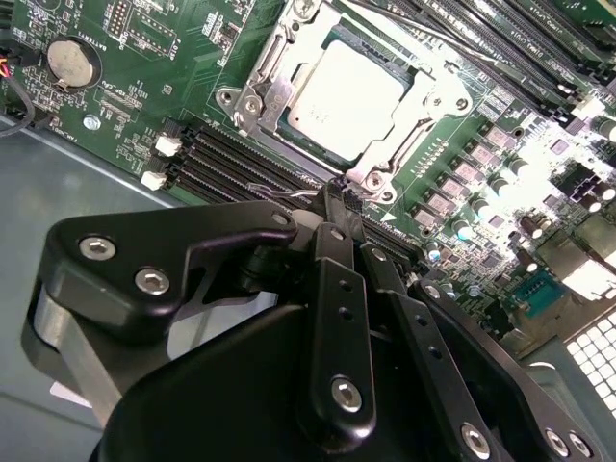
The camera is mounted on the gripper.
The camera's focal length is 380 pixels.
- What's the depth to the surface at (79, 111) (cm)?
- It's roughly 18.6 cm from the lens.
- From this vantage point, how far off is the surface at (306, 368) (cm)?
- 6.8 cm, roughly.
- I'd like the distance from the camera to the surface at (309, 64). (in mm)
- Roughly 163 mm.
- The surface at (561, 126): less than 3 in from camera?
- No
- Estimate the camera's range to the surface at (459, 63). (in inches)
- About 6.5 in.
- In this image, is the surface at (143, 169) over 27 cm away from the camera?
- No
